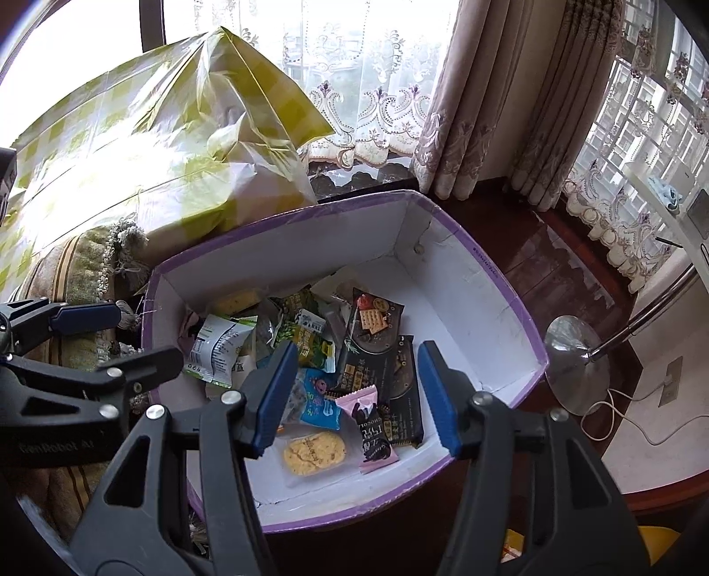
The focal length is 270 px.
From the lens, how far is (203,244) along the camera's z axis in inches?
9.14

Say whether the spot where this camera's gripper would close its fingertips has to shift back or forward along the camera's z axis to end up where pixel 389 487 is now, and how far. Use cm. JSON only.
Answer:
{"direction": "forward", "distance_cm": 2.4}

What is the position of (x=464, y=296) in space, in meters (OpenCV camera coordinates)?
(0.120, 0.023, 0.293)

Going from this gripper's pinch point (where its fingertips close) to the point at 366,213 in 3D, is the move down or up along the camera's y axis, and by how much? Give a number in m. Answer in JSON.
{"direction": "up", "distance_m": 0.107}

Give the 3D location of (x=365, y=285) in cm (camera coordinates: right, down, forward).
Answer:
(0.8, 1.2, 35.5)

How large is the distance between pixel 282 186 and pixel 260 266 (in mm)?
93

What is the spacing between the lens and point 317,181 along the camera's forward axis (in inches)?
43.13

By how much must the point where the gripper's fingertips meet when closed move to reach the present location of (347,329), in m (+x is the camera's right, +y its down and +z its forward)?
(-0.013, 0.019, 0.153)

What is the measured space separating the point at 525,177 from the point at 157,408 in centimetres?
159.1

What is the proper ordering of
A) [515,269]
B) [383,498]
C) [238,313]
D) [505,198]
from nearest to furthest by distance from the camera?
[383,498] < [238,313] < [515,269] < [505,198]

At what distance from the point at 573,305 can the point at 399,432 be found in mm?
1342

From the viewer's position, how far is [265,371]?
0.308 ft

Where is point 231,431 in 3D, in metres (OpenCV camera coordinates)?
(-0.037, 0.046, 0.064)

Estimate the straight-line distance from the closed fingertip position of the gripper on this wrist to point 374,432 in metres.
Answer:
0.138

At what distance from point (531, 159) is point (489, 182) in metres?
0.284

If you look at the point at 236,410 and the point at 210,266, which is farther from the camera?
the point at 210,266

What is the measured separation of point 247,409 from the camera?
0.074m

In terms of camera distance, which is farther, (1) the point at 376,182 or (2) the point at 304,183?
(1) the point at 376,182

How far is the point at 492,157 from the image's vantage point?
1107mm

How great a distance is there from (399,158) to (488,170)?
0.456 metres

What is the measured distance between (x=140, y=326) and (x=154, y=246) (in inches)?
3.08

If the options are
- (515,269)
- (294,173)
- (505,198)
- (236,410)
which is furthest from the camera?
(505,198)

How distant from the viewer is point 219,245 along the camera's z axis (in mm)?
241

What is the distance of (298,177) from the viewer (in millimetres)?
331

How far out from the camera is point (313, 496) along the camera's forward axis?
0.202 meters

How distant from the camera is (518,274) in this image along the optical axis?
112.9cm

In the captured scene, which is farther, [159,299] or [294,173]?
[294,173]
